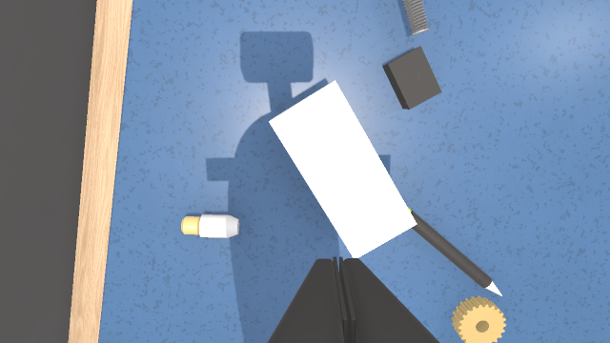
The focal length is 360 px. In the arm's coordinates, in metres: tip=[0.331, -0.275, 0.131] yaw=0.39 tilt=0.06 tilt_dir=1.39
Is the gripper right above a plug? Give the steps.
Plug: pixel (211, 226)
Spot straight below the gripper: (318, 198)
Offset right in the picture ≈ -0.075 m
Offset up in the picture ≈ -0.030 m
Picture right, in the arm's axes = (cos(yaw), sin(yaw)) = (cos(0.39), sin(0.39)) = (0.925, 0.380)
Picture up, in the arm's axes = (-sin(yaw), cos(yaw)) = (-0.380, 0.925)
Move = offset right · picture right + offset up · picture up = -0.075 · (0.925, 0.380) + (-0.030) · (-0.380, 0.925) = (-0.058, -0.056) m
Target = tip + move = (0.331, -0.275) + (-0.058, -0.056) = (0.273, -0.331) m
Length of the move = √((-0.058)² + (-0.056)²) = 0.081 m
Lined up (within 0.02 m)? 0.081 ≥ 0.02, so no
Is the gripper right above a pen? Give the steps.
Pen: pixel (453, 253)
Spot straight below the gripper: (318, 198)
Offset right in the picture ≈ 0.106 m
Offset up in the picture ≈ -0.059 m
Picture right, in the arm's axes = (cos(yaw), sin(yaw)) = (cos(0.39), sin(0.39)) = (0.925, 0.380)
Picture up, in the arm's axes = (-sin(yaw), cos(yaw)) = (-0.380, 0.925)
Move = offset right · picture right + offset up · picture up = 0.106 · (0.925, 0.380) + (-0.059) · (-0.380, 0.925) = (0.120, -0.014) m
Target = tip + move = (0.331, -0.275) + (0.120, -0.014) = (0.451, -0.289) m
Length of the move = √(0.120² + (-0.014)²) = 0.121 m
Lined up (within 0.02 m)? 0.121 ≥ 0.02, so no
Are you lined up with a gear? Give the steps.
Gear: pixel (485, 323)
Spot straight below the gripper: (318, 198)
Offset right in the picture ≈ 0.138 m
Offset up in the picture ≈ -0.120 m
Picture right, in the arm's axes = (cos(yaw), sin(yaw)) = (cos(0.39), sin(0.39)) = (0.925, 0.380)
Picture up, in the arm's axes = (-sin(yaw), cos(yaw)) = (-0.380, 0.925)
Move = offset right · picture right + offset up · picture up = 0.138 · (0.925, 0.380) + (-0.120) · (-0.380, 0.925) = (0.173, -0.059) m
Target = tip + move = (0.331, -0.275) + (0.173, -0.059) = (0.504, -0.334) m
Length of the move = √(0.173² + (-0.059)²) = 0.183 m
Lined up (within 0.02 m)? 0.183 ≥ 0.02, so no
